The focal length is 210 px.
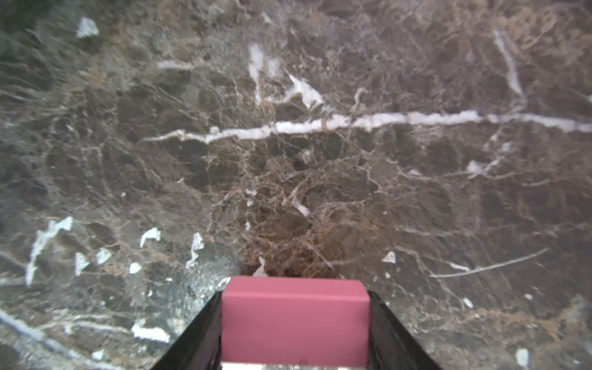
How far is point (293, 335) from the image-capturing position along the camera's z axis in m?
0.085

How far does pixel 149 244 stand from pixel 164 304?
32 millimetres

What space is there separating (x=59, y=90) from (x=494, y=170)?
9.04 inches

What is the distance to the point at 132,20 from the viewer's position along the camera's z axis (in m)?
0.103

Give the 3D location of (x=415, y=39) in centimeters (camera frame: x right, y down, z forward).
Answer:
(6.2, -7.0, 10.6)

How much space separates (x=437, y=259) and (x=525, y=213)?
5.3 cm

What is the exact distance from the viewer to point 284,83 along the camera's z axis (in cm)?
10.6

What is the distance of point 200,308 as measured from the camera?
0.114 meters

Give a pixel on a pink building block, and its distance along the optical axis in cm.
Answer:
(294,324), 8.5 cm

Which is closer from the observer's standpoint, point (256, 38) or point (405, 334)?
point (405, 334)

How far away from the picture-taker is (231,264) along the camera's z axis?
11.2cm

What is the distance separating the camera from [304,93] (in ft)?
0.351

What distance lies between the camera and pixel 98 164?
0.354 feet

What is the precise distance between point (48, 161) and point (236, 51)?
0.111m

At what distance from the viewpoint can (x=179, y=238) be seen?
111 millimetres

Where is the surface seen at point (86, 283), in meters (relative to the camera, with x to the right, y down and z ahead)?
(-0.112, 0.050, 0.112)
